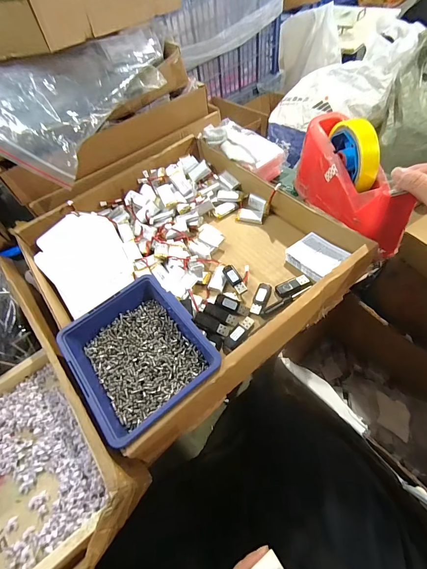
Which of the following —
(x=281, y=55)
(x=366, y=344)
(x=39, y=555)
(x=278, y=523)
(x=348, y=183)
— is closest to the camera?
(x=39, y=555)

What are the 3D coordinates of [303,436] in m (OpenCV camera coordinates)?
(0.166, 0.281, 0.527)

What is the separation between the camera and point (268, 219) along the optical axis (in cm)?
44.9

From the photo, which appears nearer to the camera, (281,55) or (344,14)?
(281,55)

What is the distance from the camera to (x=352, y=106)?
988mm

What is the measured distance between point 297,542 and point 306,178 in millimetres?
510

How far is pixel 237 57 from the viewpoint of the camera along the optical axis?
51.51 inches

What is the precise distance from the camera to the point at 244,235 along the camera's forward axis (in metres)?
0.432

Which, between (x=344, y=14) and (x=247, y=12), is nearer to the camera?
(x=247, y=12)

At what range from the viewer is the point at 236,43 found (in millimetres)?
1252

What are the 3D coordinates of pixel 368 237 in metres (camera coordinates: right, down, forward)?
(0.186, -0.056, 0.341)

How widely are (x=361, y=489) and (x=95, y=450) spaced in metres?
0.412

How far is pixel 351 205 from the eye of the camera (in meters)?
0.358

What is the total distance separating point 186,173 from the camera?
48.9cm

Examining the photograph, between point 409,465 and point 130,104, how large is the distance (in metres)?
1.086

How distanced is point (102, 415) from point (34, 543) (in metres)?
0.123

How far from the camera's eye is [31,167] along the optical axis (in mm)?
401

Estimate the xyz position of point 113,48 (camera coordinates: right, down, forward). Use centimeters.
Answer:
(-15.5, -36.4, 43.8)

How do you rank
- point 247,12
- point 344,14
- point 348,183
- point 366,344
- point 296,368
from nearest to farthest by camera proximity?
point 348,183 → point 296,368 → point 366,344 → point 247,12 → point 344,14

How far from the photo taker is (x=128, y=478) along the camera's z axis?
24.2 cm

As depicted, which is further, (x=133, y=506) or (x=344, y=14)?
(x=344, y=14)

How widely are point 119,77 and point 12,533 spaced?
0.554m

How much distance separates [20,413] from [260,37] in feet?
5.560
